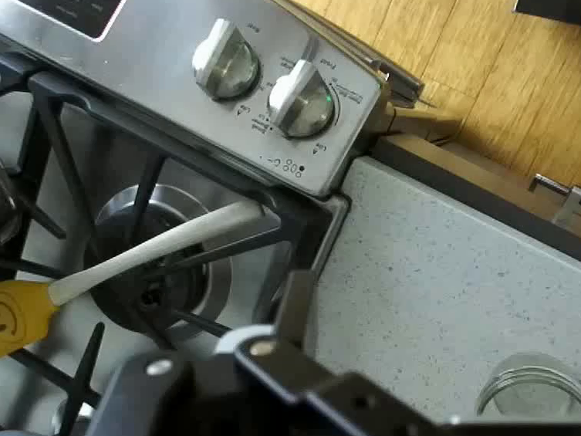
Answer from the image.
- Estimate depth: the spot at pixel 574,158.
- 47.0 in.
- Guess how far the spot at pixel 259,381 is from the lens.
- 4.2 in.
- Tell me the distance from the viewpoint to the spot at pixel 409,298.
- 18.0 in.
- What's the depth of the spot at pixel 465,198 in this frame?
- 17.8 in.
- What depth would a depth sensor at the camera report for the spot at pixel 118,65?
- 19.2 in.
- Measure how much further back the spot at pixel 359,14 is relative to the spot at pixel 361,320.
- 33.4 in.
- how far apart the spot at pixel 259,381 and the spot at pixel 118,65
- 17.0 in.
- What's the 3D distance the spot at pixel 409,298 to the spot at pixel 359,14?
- 40.4 in.
